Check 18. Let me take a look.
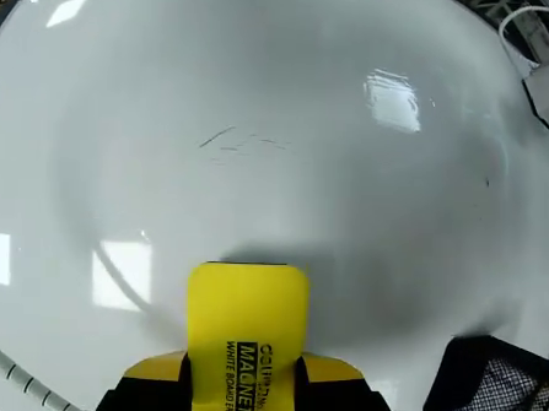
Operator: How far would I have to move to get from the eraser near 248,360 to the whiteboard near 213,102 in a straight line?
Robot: 14.0 cm
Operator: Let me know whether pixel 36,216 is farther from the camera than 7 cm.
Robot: yep
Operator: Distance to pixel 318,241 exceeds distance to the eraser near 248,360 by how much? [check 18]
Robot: 5.5 cm
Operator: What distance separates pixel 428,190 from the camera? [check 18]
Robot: 15.9 cm
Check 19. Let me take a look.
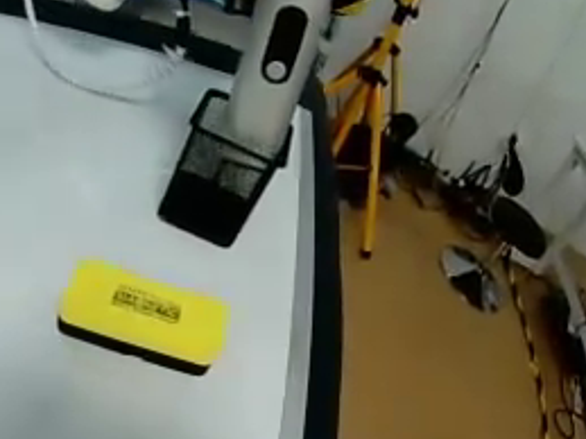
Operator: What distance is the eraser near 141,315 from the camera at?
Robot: 29.1 cm
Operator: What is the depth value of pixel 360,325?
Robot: 159.8 cm
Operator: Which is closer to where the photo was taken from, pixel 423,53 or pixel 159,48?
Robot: pixel 159,48
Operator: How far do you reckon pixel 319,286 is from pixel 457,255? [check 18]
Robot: 11.5 cm
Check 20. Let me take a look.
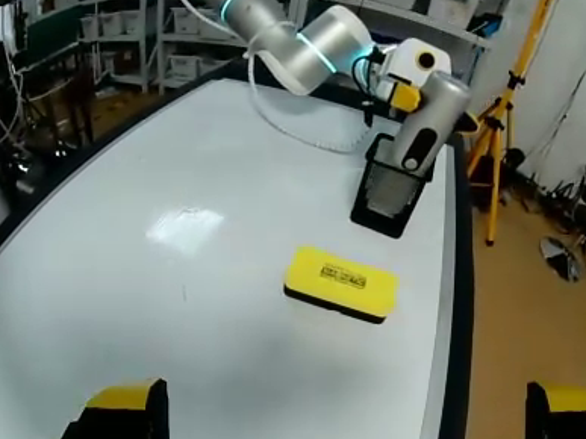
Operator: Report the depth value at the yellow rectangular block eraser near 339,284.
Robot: 30.3 cm
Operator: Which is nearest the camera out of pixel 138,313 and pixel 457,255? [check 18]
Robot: pixel 138,313
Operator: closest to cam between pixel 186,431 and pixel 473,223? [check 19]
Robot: pixel 186,431
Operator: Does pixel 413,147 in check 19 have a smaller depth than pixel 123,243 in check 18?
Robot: nope
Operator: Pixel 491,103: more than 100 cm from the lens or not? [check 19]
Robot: yep
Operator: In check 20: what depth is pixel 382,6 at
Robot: 147.7 cm
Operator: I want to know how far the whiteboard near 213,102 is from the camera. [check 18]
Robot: 14.7 cm
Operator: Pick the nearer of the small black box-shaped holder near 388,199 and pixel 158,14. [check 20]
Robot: the small black box-shaped holder near 388,199
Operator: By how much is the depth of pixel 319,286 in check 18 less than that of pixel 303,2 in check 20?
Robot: 146.3 cm
